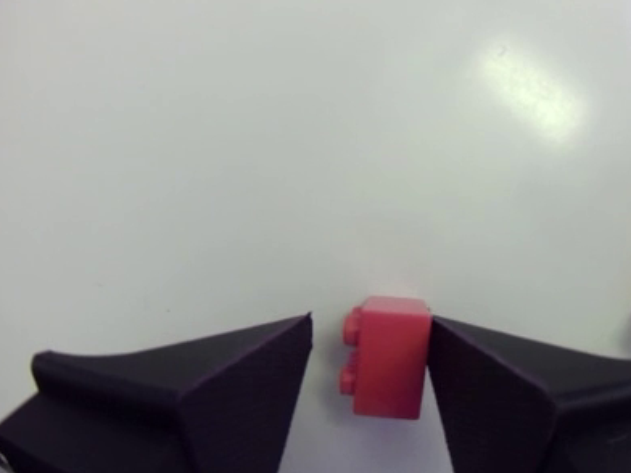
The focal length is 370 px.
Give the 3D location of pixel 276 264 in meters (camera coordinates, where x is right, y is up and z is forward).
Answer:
(-0.015, -0.010, 0.134)

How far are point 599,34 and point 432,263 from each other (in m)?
0.13

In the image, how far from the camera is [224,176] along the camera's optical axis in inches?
5.51

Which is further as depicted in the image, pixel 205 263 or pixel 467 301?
pixel 205 263

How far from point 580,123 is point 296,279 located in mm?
125

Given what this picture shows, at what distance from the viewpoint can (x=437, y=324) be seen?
0.263 ft

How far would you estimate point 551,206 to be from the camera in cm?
11.1

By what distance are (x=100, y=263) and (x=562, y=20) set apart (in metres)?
0.24

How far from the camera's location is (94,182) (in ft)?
0.52

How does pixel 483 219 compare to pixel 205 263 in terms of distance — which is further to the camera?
pixel 205 263

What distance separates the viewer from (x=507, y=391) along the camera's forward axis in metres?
0.05

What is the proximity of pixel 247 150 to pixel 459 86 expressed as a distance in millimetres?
85

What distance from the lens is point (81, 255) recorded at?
159 millimetres

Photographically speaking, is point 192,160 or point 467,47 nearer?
point 467,47

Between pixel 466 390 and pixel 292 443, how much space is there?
9.4 centimetres

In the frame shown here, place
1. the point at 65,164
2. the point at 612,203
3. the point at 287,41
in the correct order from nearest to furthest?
the point at 612,203
the point at 287,41
the point at 65,164

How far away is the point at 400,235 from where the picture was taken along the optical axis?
124 mm

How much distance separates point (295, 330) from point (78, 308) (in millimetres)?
141

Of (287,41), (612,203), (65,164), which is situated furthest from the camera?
(65,164)

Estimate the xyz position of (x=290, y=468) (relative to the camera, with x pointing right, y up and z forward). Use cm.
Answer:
(-1.3, -9.7, 13.1)

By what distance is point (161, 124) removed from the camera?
0.15 metres

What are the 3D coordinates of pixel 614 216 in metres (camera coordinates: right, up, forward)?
(0.112, 0.007, 0.105)

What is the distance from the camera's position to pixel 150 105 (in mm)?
151
